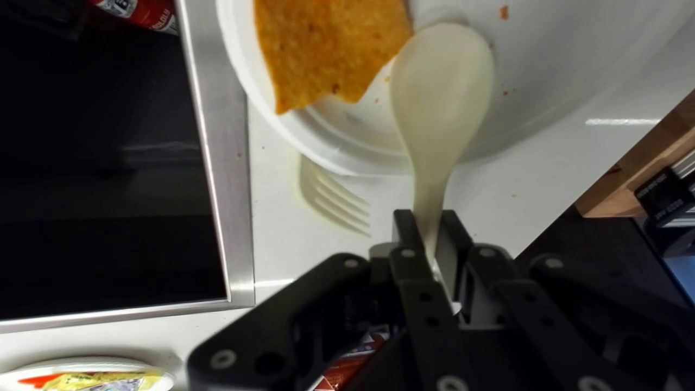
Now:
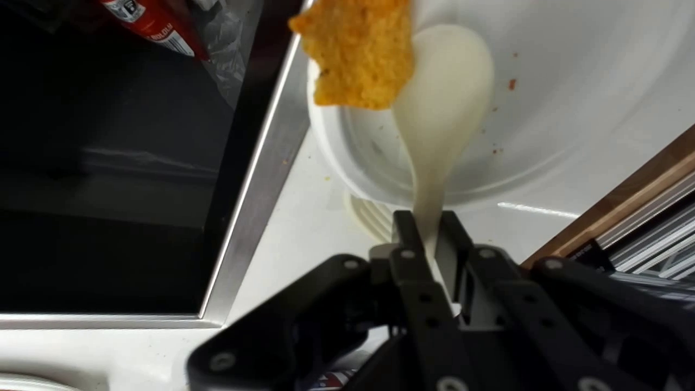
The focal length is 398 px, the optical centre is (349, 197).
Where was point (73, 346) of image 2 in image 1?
[130, 332]
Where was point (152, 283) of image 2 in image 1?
[182, 273]
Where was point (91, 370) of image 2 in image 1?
[156, 347]
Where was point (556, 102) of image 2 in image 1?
[545, 31]
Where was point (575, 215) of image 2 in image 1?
[618, 153]
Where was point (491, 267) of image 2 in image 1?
on the gripper
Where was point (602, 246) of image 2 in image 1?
[680, 175]
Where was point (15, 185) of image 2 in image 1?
[74, 190]
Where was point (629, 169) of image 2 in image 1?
[680, 90]
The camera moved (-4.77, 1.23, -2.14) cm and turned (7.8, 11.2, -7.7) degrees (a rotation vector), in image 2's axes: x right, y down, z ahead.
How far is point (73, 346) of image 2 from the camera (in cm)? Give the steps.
Same point in image 1: (130, 332)
Lens distortion: small
With the camera's turn undone = (130, 332) rotated by (-7.8, -11.2, 7.7) degrees = (-28, 378)
Disparity in x = -28 - 73 = -101 px
Pixels from centre = -28 - 349 = -377 px
Depth = (focal length * move right - pixels from centre * move ahead) / disparity = (398 * (-4.77) - (-377) * (-2.14)) / (-101) = (-1898.46 - 806.78) / (-101) = -2705.24 / (-101) = 26.8 cm
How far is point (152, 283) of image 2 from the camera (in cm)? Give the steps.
Same point in image 1: (182, 273)
Lens distortion: small
With the camera's turn undone = (182, 273) rotated by (-7.8, -11.2, 7.7) degrees = (58, 311)
Disparity in x = 58 - 152 = -94 px
Pixels from centre = 58 - 349 = -291 px
Depth = (focal length * move right - pixels from centre * move ahead) / disparity = (398 * (-4.77) - (-291) * (-2.14)) / (-94) = (-1898.46 - 622.74) / (-94) = -2521.2 / (-94) = 26.8 cm
